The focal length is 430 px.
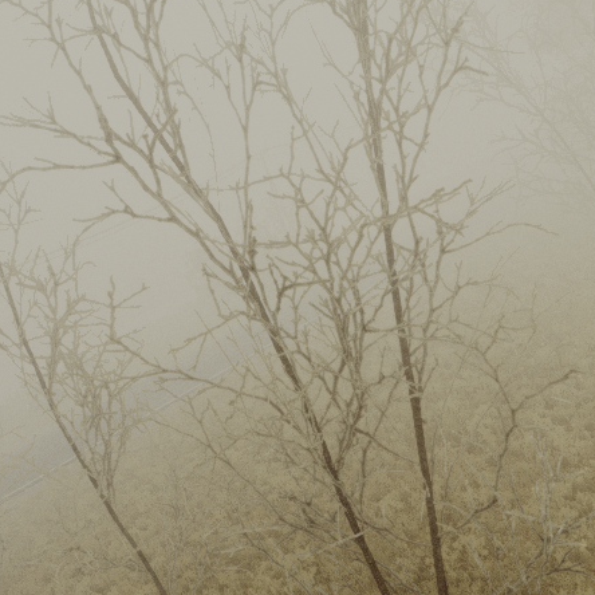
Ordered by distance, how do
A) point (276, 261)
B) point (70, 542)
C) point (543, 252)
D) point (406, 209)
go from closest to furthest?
point (406, 209) → point (70, 542) → point (543, 252) → point (276, 261)

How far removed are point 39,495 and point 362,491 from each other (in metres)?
16.8

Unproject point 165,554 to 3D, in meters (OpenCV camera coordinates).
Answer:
(-3.40, 6.57, 10.48)

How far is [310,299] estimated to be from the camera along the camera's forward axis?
98.8ft

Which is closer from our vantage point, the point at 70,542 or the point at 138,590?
the point at 138,590

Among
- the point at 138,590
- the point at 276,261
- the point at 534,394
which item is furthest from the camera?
the point at 276,261

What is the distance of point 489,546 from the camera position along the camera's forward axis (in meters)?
8.11

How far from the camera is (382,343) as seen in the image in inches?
749

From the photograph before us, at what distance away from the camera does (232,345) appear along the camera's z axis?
26.7 meters

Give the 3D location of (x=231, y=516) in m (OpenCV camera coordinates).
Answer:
(-1.79, 5.80, 11.06)

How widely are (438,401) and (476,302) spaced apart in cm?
680

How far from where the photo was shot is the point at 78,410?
27234 mm

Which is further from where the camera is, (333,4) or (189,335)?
(189,335)

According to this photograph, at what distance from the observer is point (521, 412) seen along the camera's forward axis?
37.8ft

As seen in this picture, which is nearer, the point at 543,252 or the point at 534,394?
the point at 534,394

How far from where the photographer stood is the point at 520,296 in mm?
17996

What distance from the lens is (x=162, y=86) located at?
4956 millimetres

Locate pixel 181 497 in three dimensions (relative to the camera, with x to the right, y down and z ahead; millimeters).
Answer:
(-3712, 6366, 13105)

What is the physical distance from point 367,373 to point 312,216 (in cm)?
1197

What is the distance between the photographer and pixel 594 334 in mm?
13187

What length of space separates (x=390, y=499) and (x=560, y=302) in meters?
10.4
